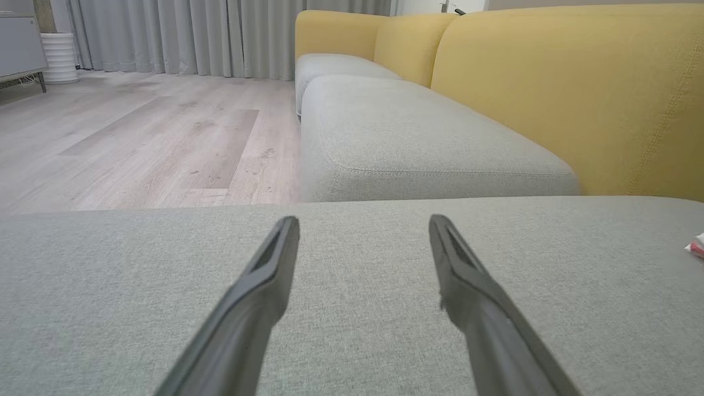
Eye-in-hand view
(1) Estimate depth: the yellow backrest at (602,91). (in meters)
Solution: ~0.668 m.
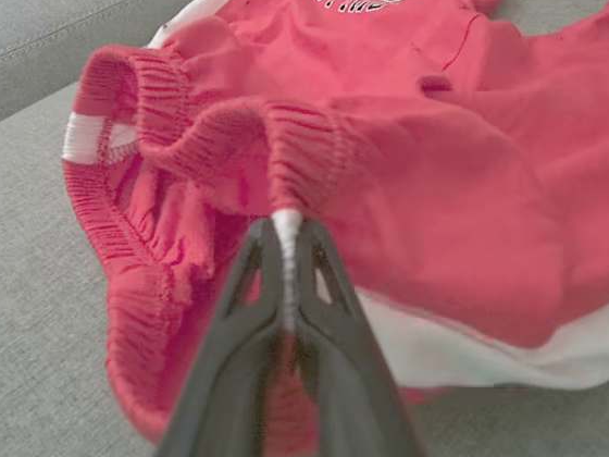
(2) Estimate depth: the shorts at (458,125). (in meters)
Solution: ~0.134 m.
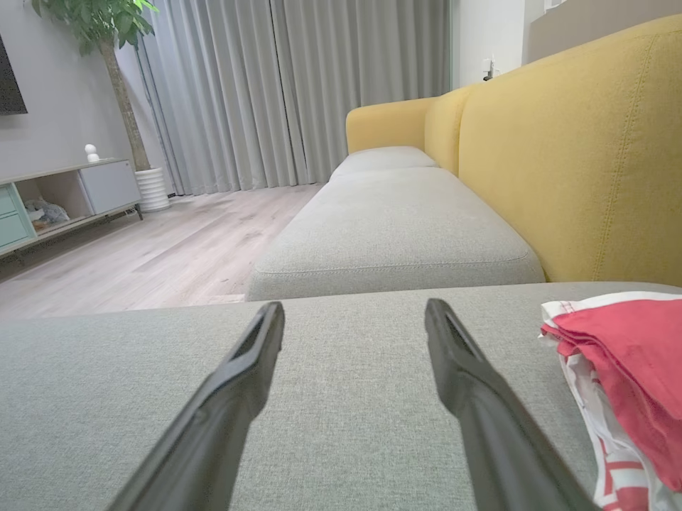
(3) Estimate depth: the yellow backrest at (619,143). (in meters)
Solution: ~0.470 m.
